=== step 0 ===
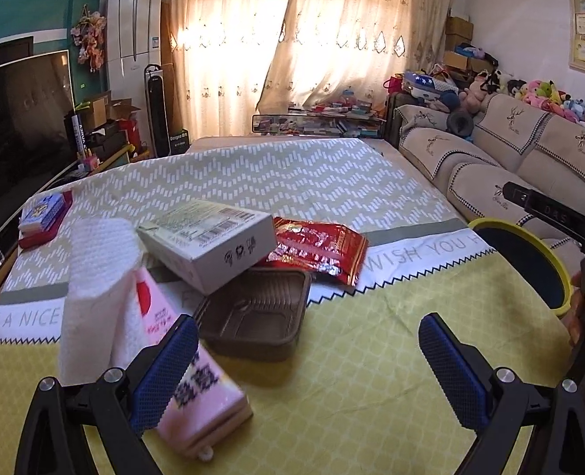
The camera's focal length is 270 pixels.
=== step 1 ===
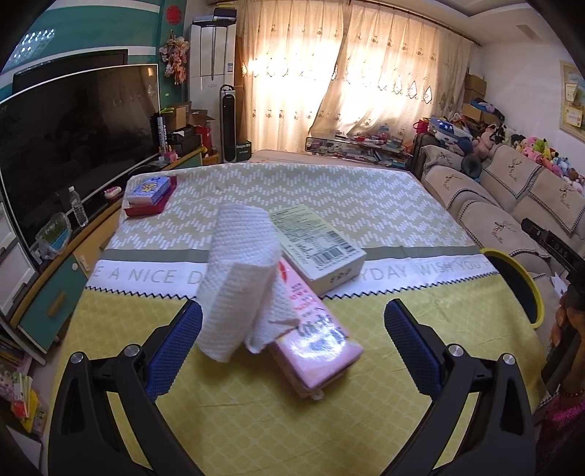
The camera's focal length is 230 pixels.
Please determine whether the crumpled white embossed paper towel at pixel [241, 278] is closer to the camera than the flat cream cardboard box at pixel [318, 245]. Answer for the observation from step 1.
yep
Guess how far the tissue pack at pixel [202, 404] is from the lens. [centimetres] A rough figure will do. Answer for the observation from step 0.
11 cm
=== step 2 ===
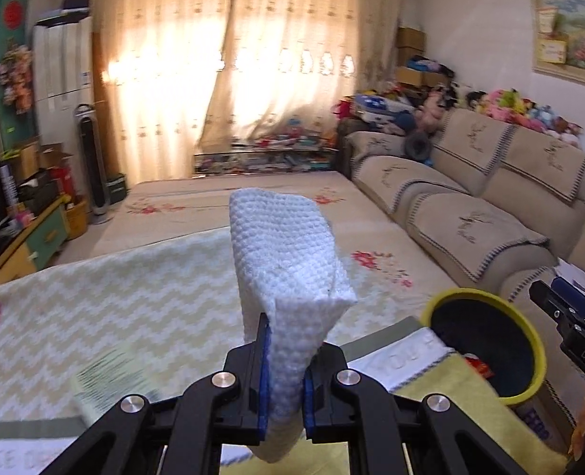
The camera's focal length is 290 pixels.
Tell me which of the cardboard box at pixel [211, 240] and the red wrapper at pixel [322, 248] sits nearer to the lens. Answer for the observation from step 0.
the cardboard box
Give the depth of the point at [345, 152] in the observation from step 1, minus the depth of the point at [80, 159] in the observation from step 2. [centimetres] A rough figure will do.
58 cm
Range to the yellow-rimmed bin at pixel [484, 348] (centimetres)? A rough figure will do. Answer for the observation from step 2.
45 cm
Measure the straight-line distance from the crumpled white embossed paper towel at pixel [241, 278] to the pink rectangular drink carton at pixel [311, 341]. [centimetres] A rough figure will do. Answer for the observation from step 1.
6 cm
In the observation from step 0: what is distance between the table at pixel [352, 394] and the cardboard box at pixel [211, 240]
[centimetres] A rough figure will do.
14 cm
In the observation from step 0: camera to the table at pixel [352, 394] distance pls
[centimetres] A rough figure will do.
15 cm
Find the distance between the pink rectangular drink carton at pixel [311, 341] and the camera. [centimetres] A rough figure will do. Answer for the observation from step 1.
14 cm
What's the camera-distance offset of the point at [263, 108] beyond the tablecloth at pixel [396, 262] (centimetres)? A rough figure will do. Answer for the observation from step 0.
241 cm
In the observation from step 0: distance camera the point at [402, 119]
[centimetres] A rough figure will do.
210 cm
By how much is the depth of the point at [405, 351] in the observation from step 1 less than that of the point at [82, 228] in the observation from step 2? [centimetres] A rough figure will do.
180 cm
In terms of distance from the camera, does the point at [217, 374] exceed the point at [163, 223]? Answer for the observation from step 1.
nope
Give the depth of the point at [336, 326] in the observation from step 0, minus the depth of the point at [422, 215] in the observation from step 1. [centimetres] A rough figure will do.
-18 cm
